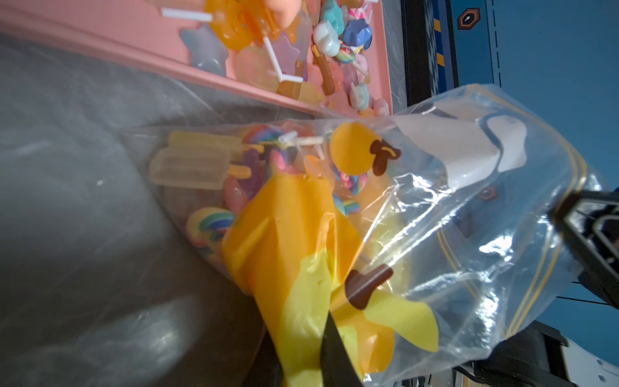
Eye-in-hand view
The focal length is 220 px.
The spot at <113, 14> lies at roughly 6.9 centimeters from the camera.
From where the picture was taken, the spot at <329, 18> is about 16.5 centimeters away.
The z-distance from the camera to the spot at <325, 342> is 7.2 centimeters.
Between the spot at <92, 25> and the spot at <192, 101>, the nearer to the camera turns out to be the spot at <92, 25>.
